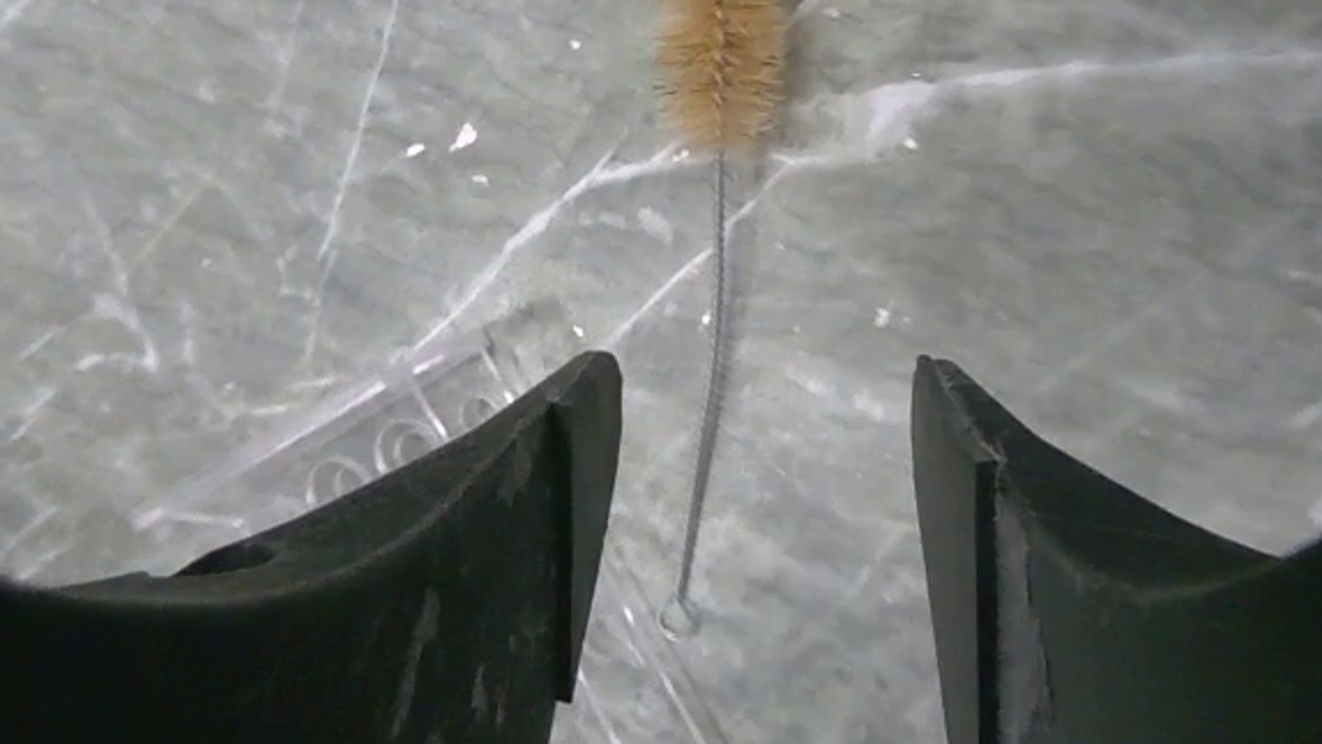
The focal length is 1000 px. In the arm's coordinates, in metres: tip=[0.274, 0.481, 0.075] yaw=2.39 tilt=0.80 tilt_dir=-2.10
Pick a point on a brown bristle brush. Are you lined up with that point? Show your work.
Brown bristle brush: pixel (740, 97)
Spot straight below the gripper: (844, 318)
Error right in the image: about -0.017 m
Error up in the image: about 0.044 m
Image right, in the arm's axes = (cos(yaw), sin(yaw)) = (cos(2.39), sin(2.39)) = (-0.731, 0.683)
Image up, in the arm's axes = (-sin(yaw), cos(yaw)) = (-0.683, -0.731)
Move = error right * image right + error up * image up = -0.017 * (-0.731, 0.683) + 0.044 * (-0.683, -0.731) = (-0.018, -0.044) m
Goal = tip + move = (0.274, 0.481) + (-0.018, -0.044) = (0.256, 0.437) m
Length of the move = sqrt((-0.018)^2 + (-0.044)^2) = 0.048 m
Lined up (within 0.02 m)? 0.048 >= 0.02, so no
